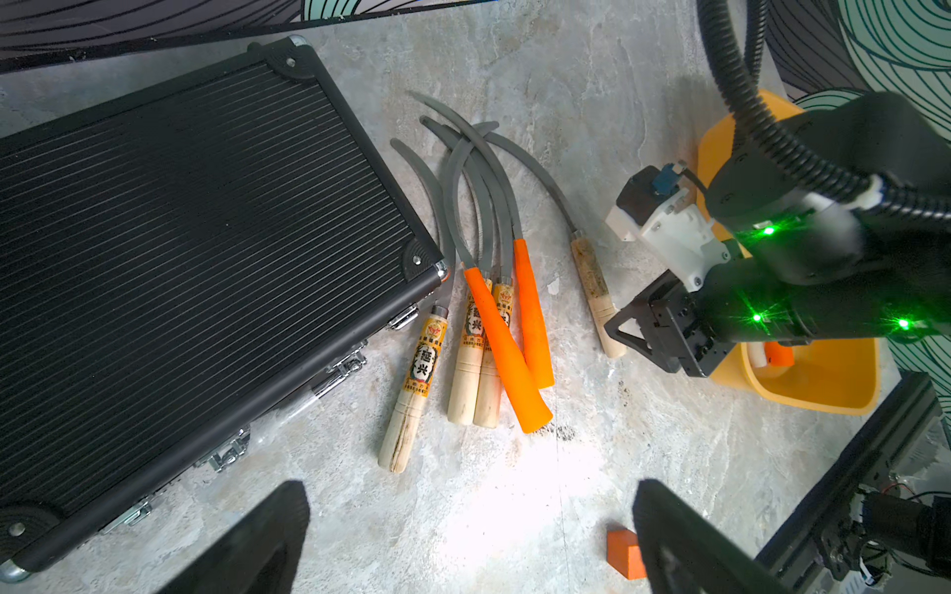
Prompt: Compute the up-down displacement of the black case @ (207, 256) from the gripper's pointing axis in the gripper frame. Use millimetres.
Response: Should be 16 mm up.

Prompt: Does aligning the hand with the black case @ (207, 256) involve moving right? Reply YES or NO.
Response: NO

Prompt: Along the approach direction, how far must the gripper still advance to reach the black case @ (207, 256)? Use millimetres.
Response: The black case @ (207, 256): 142 mm.

